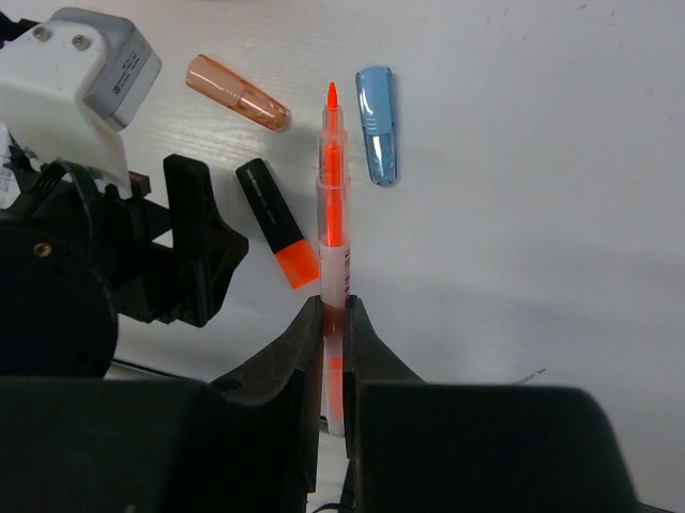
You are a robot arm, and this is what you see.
How far is the blue cap seen at (375,88) located from the orange pen seen at (334,181)?
They're about 202 millimeters apart.
The blue cap: how long?
Best guess, 85 millimeters.
Which lies at a shorter distance from the camera: the orange pen seen at (334,181) or the blue cap?
The closer one is the orange pen.
Grasp planning: width of the blue cap?
23 millimeters wide.
